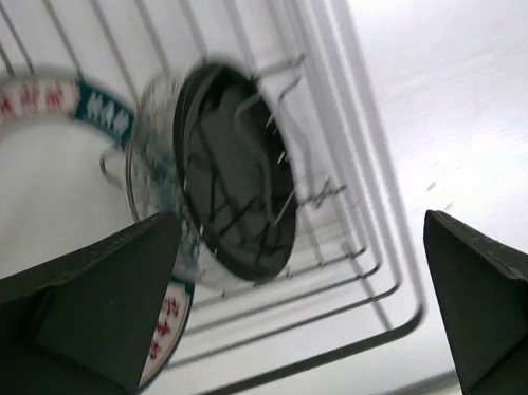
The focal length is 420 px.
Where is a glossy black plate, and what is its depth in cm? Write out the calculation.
Pixel: (265, 243)
Edge pixels: (204, 64), (265, 281)
Size in pixels = √((265 − 204)² + (281 − 64)²) = 225 px
True size ≈ 14.4 cm
Depth = focal length × true size / size in pixels = 420 × 14.4 / 225 = 26.9 cm
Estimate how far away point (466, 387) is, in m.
0.111
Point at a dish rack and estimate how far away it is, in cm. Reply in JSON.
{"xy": [347, 296], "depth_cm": 39.8}
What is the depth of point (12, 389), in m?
0.070
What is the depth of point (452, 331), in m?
0.121
